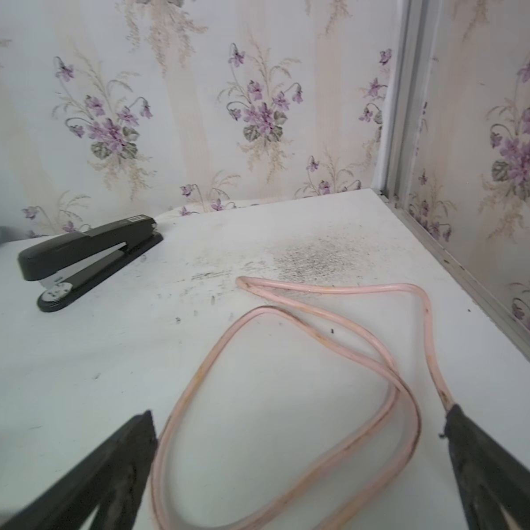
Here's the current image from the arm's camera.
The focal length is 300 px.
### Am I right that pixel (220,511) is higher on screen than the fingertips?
No.

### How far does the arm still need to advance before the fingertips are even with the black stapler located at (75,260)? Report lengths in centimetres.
22.7 centimetres from the fingertips.

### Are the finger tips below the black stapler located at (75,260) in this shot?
Yes.

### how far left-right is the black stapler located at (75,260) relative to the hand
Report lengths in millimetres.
Close to 242 millimetres left.

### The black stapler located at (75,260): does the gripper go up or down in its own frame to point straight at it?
Go down.

